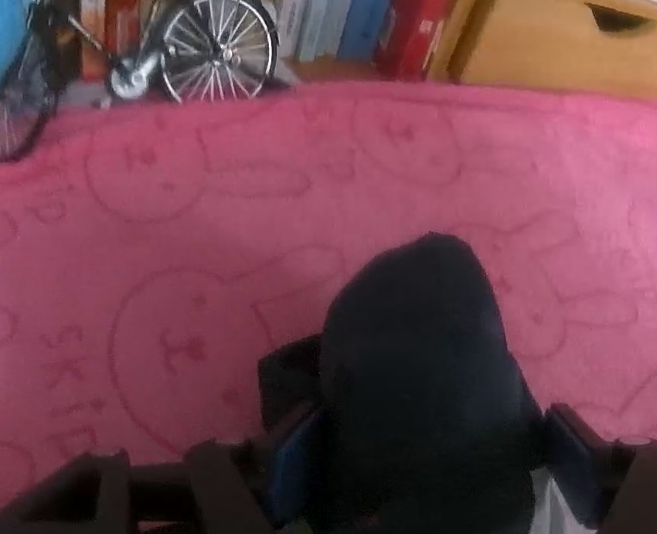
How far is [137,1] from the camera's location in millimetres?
252

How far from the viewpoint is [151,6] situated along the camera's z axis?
0.254m

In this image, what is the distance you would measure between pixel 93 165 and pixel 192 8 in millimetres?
90

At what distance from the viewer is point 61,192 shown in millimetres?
226

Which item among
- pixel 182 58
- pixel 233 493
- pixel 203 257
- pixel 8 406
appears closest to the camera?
pixel 233 493

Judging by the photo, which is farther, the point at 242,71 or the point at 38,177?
the point at 242,71

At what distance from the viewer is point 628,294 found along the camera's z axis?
0.263 m

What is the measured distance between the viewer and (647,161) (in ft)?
1.141

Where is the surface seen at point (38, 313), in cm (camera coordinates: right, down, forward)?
(-10.7, 1.6, 19.1)

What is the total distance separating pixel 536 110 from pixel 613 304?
0.147 meters

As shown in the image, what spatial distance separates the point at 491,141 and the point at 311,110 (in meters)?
0.105

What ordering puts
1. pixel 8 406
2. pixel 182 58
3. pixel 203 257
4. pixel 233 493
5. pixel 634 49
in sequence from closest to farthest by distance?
pixel 233 493, pixel 8 406, pixel 203 257, pixel 182 58, pixel 634 49

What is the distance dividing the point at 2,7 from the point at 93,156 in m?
0.080

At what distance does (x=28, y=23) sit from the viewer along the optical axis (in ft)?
0.697

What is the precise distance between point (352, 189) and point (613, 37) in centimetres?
22.6

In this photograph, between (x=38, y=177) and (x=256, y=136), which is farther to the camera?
(x=256, y=136)

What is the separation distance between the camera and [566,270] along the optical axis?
10.36 inches

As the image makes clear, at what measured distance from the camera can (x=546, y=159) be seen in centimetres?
31.6

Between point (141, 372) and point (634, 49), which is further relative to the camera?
point (634, 49)

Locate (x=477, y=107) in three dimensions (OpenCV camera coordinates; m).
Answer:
(0.087, -0.096, 0.327)

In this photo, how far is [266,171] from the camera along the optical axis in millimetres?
258

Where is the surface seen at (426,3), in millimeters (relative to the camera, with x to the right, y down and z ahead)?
(50, -148, 296)

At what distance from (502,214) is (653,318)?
95 millimetres
